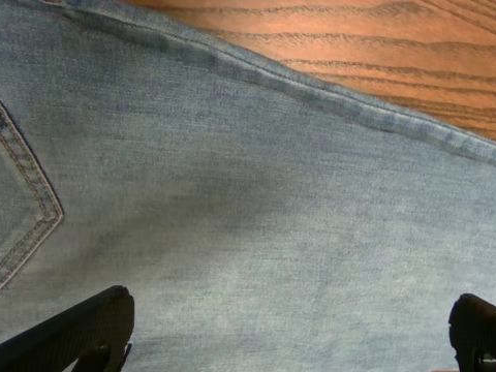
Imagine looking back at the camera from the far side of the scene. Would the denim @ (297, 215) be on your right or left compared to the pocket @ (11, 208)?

left

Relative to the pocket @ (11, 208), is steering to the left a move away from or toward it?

toward

